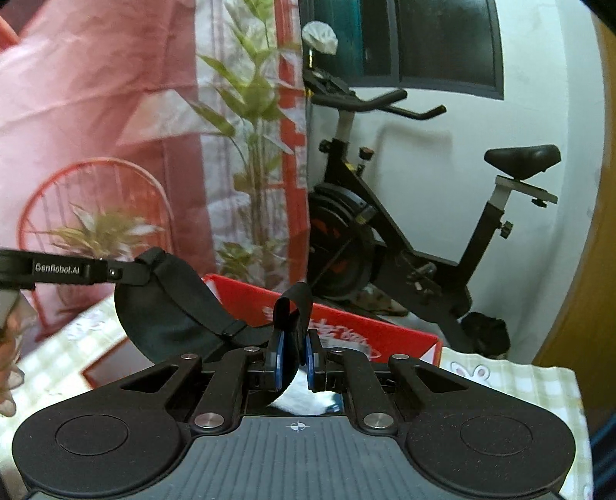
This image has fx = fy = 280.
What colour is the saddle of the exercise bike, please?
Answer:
Black
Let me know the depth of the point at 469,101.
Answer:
Roughly 80.1 cm
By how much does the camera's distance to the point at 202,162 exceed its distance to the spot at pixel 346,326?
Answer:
Roughly 39.3 cm
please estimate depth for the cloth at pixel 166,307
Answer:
Roughly 24.1 cm
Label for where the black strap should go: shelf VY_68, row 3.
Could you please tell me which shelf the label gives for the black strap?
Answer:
The label gives shelf VY_68.
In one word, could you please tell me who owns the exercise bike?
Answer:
Unknown
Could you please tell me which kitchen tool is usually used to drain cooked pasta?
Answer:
A colander
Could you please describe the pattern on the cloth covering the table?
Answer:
It has a pale green and white checked pattern.
